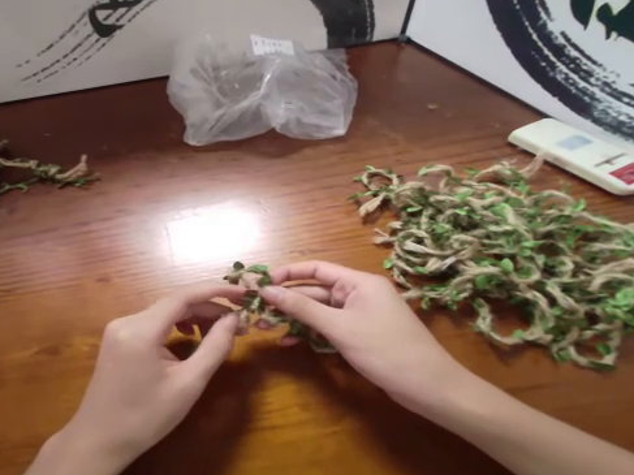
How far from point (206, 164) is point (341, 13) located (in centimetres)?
36.8

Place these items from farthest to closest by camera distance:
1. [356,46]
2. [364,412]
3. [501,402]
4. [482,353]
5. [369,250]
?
[356,46]
[369,250]
[482,353]
[364,412]
[501,402]

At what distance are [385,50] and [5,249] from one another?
0.616m

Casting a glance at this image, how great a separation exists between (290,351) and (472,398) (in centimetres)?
12.6

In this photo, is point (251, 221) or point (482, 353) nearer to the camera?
point (482, 353)

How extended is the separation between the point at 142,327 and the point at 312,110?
0.346 m

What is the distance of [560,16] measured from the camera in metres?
0.428

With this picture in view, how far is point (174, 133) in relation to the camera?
455 mm

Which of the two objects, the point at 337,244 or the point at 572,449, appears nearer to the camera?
the point at 572,449

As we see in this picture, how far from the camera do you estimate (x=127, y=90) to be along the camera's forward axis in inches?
20.04

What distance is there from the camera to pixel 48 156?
16.71 inches

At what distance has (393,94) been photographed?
52.8 cm

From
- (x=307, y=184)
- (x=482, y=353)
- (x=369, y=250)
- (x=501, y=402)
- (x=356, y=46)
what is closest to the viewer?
(x=501, y=402)

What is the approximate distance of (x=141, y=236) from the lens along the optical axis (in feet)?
1.199

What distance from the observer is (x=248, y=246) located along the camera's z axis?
370 mm

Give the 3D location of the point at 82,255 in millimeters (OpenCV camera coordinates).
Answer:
(-217, 24, 349)

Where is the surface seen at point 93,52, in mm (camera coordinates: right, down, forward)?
(-298, -334, 463)

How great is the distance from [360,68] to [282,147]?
0.247 metres

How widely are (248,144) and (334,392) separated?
1.066 feet

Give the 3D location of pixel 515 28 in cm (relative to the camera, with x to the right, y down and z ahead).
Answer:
(21.5, -30.9, 47.5)

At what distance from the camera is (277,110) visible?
0.417m

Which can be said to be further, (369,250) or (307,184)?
(307,184)

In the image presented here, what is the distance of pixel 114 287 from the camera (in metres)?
0.333
